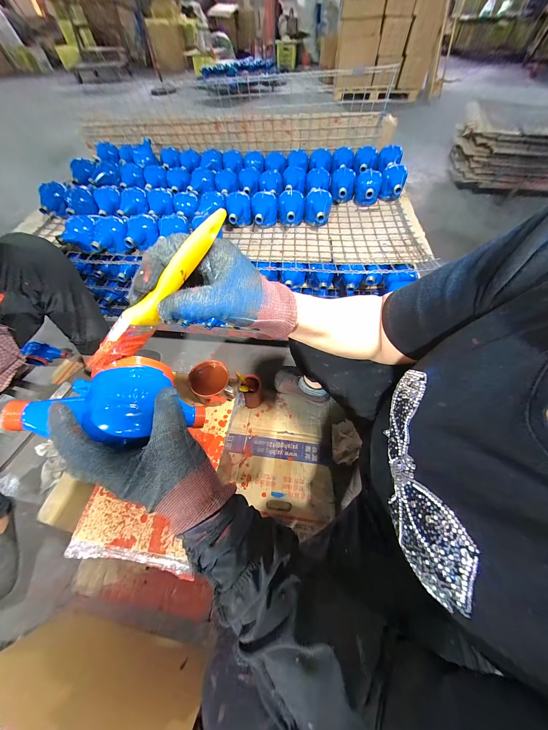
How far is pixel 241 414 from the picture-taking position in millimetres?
817

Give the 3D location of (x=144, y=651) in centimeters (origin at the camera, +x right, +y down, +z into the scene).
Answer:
(-27.5, 61.0, 50.1)

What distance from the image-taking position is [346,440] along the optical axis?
2.413 feet

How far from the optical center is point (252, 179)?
2.776 ft

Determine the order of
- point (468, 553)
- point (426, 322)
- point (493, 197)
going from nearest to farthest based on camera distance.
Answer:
1. point (468, 553)
2. point (426, 322)
3. point (493, 197)

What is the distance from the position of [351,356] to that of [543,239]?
0.228 metres

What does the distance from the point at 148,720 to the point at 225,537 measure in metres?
0.496

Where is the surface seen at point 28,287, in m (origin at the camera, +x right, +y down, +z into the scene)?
(-0.607, -0.192, 0.581)

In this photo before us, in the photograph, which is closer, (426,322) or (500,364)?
(500,364)

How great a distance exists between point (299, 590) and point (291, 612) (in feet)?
0.051

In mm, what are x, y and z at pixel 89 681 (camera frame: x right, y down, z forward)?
(-329, 563, 418)

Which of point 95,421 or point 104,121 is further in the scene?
point 104,121

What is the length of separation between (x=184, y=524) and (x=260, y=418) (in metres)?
0.622

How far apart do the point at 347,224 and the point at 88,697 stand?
1229 millimetres

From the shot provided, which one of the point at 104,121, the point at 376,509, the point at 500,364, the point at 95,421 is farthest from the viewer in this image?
the point at 104,121

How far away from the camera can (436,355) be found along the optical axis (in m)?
0.231

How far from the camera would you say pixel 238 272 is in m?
0.206

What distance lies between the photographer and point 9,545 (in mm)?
619

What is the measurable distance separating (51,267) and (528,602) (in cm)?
93.4

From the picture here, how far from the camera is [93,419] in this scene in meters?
0.206

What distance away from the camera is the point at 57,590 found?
1.983ft

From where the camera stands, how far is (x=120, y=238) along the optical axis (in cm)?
67.7
